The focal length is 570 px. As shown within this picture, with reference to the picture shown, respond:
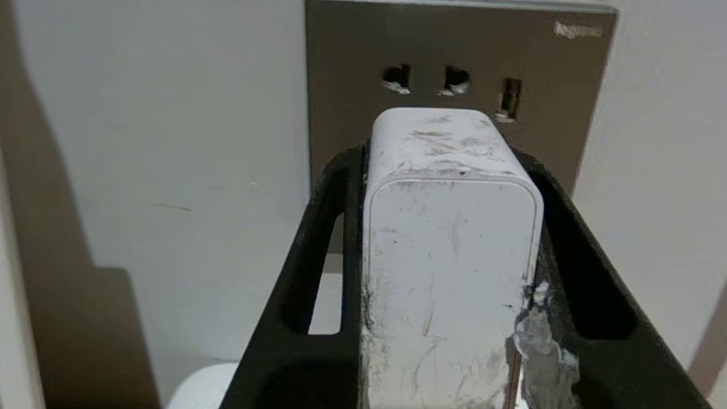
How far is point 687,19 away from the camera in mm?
156

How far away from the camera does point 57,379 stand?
253 mm

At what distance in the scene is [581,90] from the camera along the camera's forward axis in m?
0.161

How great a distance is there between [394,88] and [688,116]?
0.308 ft

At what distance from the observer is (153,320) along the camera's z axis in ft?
0.756

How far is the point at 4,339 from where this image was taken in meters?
0.144

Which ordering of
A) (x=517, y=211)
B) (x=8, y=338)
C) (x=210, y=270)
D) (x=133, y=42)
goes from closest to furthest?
(x=517, y=211)
(x=8, y=338)
(x=133, y=42)
(x=210, y=270)

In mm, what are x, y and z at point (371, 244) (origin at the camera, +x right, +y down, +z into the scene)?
(2, 7, 96)

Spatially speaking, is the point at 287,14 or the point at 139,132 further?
the point at 139,132

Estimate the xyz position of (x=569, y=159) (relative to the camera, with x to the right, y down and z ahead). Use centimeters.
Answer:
(6.5, -1.4, 17.5)

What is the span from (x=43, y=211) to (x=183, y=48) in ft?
0.277

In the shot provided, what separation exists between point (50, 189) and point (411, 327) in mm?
151

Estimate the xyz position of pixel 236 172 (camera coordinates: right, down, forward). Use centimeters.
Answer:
(-4.2, -1.1, 19.0)

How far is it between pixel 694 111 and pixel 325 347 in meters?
0.150

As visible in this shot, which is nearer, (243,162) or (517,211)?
(517,211)

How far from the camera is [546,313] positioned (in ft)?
0.297

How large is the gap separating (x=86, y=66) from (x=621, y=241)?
7.35 inches

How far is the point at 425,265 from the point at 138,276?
0.508ft

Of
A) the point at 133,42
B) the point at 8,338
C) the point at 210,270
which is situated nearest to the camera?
the point at 8,338

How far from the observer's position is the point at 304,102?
0.573ft

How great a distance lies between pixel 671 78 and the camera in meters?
0.166

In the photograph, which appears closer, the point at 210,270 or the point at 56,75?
the point at 56,75

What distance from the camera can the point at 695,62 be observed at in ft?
0.533
